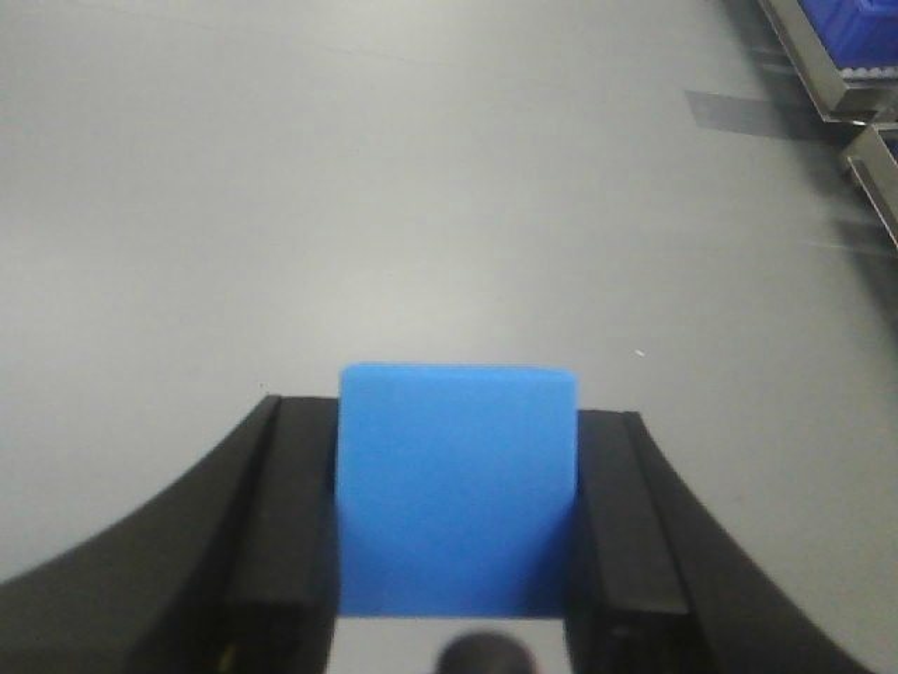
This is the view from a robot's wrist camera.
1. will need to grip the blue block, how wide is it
3.3 centimetres.
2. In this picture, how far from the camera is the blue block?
9.6 centimetres.
